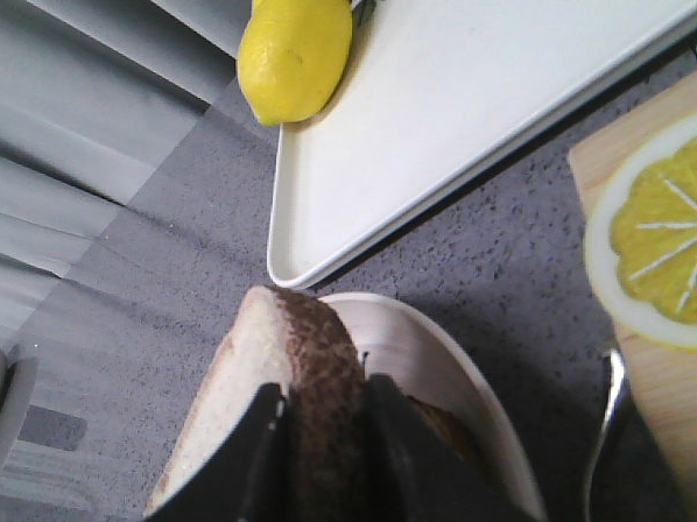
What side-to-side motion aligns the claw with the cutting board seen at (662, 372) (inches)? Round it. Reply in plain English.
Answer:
The arm's lateral step to align the jaws with the cutting board seen at (662, 372) is 3 inches right.
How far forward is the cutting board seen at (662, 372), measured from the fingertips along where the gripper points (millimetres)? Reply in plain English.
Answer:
The axial distance from the jaws to the cutting board seen at (662, 372) is 13 millimetres.
